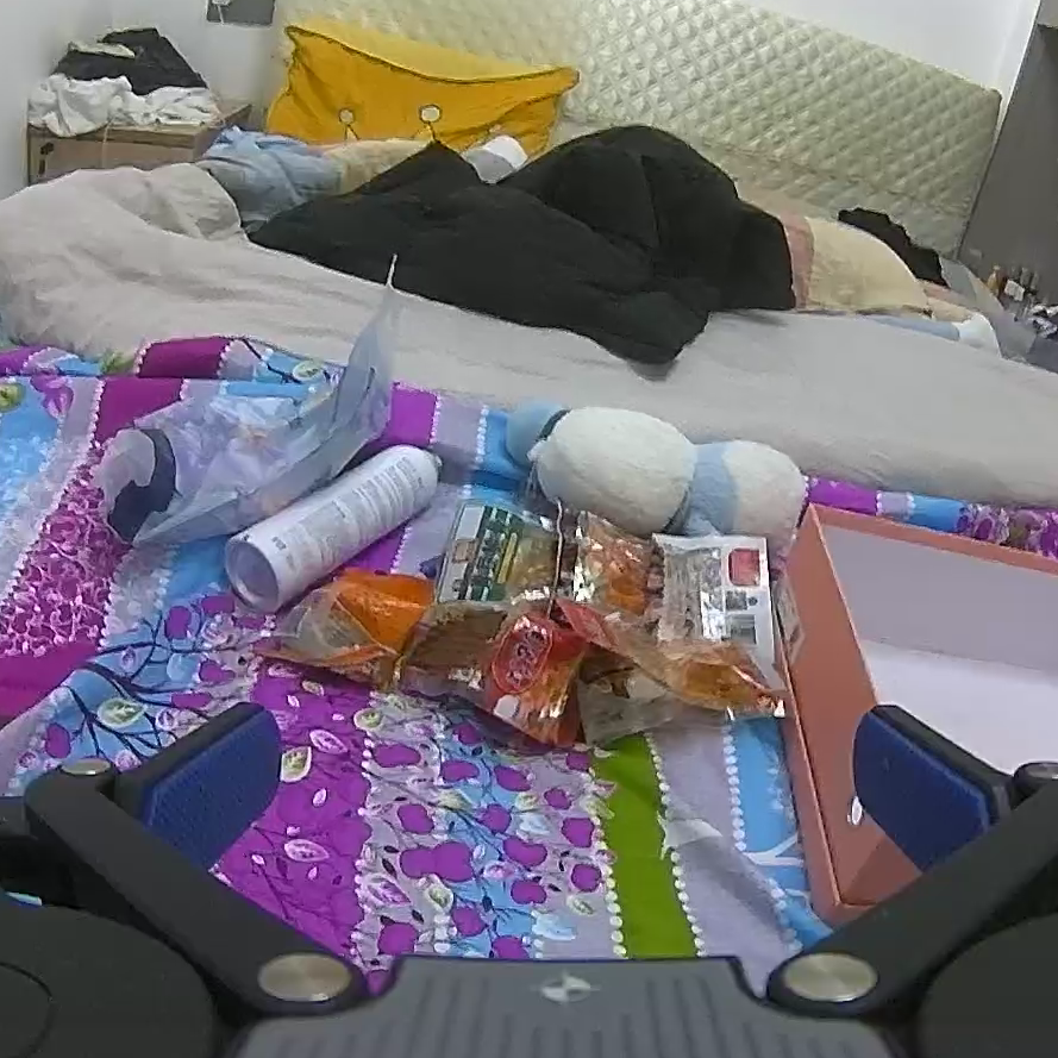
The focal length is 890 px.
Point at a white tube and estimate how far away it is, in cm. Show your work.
Location: (323, 529)
Edge pixels: (316, 491), (353, 555)
Apparent size = √((353 − 316)² + (555 − 491)²) = 74 px
Physical size ≈ 5.5 cm
Distance from the camera = focal length × physical size / apparent size = 890 × 5.5 / 74 = 66.1 cm
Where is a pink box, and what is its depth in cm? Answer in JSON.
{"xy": [1031, 658], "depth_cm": 73.1}
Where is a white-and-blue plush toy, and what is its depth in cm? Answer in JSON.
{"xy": [633, 470], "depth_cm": 71.4}
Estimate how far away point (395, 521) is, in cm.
69.1
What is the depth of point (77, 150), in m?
1.57
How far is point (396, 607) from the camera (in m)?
0.57
